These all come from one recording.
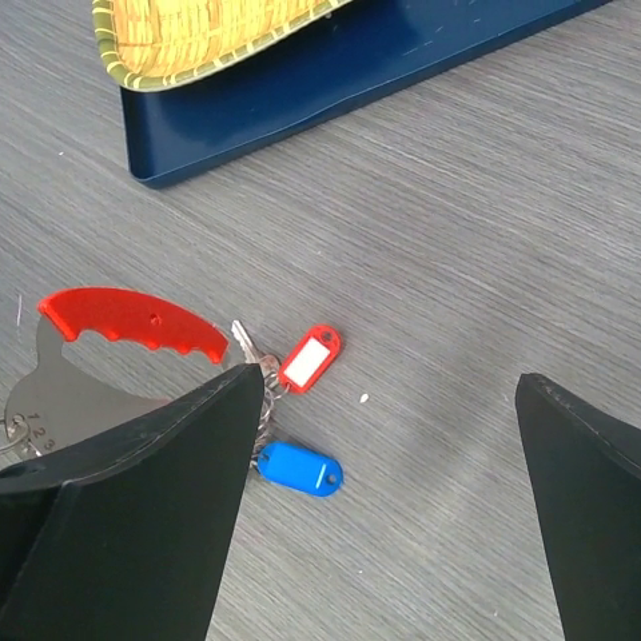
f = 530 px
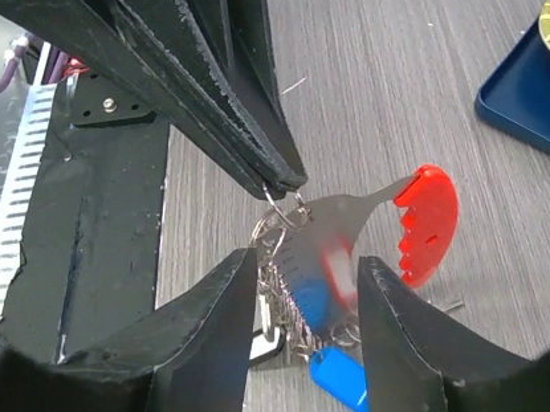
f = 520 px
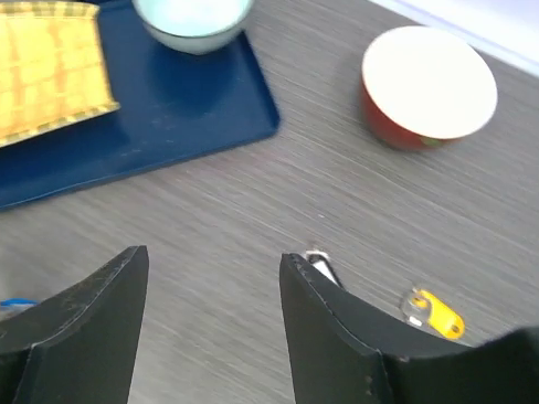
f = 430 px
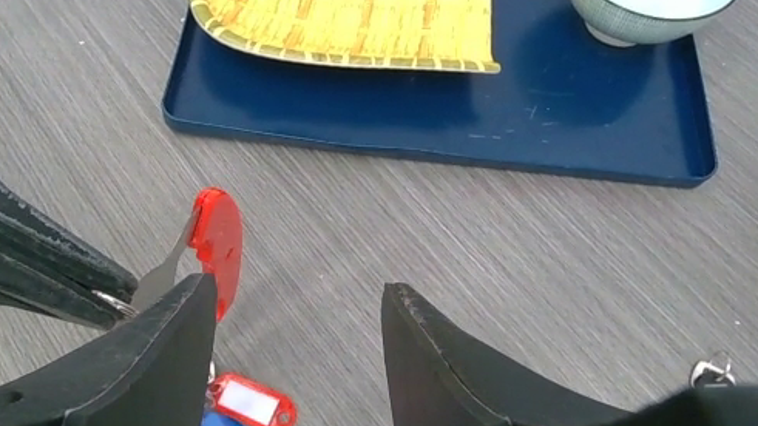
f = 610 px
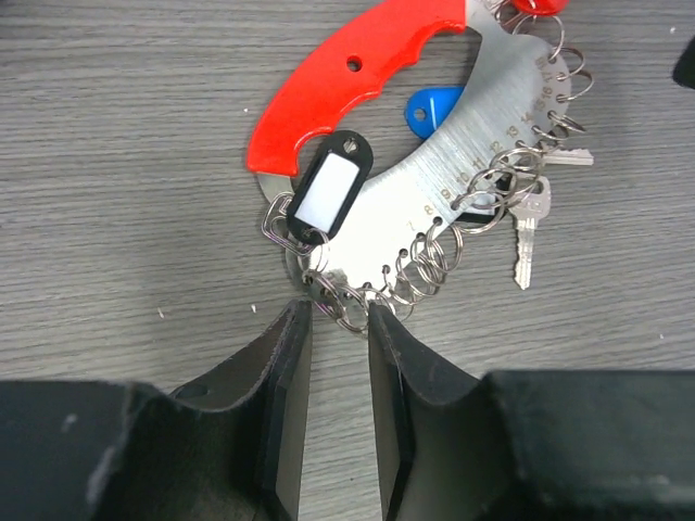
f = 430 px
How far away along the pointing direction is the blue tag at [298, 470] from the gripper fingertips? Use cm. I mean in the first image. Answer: About 4.1 cm
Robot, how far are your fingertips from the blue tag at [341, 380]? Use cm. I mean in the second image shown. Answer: About 14.0 cm
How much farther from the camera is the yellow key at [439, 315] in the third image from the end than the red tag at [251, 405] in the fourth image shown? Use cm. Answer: 5.2 cm
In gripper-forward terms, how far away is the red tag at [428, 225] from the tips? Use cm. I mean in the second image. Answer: About 5.1 cm
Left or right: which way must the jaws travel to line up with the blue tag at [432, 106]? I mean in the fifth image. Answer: Right
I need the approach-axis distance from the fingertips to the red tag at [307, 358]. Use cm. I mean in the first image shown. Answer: About 9.8 cm
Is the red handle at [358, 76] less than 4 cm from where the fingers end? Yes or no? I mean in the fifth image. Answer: No
